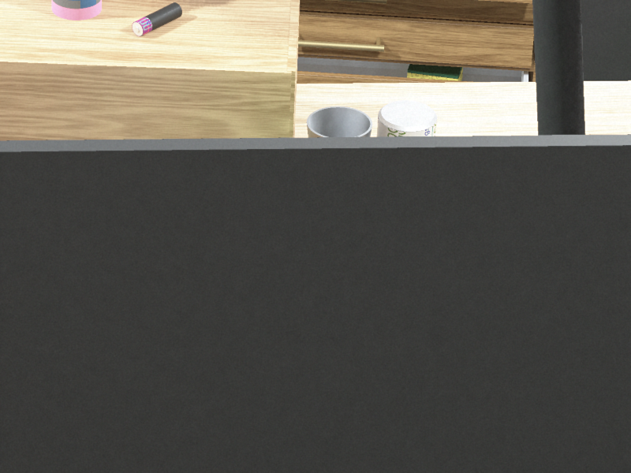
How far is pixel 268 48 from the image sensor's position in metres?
3.33

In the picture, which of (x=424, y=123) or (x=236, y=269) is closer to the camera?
(x=236, y=269)

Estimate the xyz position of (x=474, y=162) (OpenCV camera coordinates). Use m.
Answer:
(0.148, -0.069, 2.733)

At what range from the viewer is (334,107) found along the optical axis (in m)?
3.67

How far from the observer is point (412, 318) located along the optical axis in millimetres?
2823

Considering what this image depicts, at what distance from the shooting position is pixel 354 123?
367.7cm

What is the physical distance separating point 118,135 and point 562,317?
2.301 feet

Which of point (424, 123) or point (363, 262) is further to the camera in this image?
point (424, 123)

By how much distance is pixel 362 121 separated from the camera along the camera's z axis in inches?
144.36

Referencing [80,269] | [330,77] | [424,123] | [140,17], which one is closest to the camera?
[80,269]

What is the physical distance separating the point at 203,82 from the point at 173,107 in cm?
4.8

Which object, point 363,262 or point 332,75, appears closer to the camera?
point 363,262

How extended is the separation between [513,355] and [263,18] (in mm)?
691

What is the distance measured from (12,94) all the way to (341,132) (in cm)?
53.8

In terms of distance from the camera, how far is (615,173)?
108.33 inches

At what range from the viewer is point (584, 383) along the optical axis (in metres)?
2.88

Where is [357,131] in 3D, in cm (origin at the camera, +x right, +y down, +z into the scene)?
(5.3, -13.2, 367.7)

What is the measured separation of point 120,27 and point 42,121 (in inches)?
5.60

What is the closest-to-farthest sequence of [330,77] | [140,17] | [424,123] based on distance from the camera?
[140,17]
[424,123]
[330,77]

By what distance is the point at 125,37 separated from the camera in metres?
3.33

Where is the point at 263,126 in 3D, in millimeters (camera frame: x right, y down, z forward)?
(-58, -124, 3317)

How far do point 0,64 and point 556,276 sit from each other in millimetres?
784

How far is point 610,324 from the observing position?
284.5 centimetres
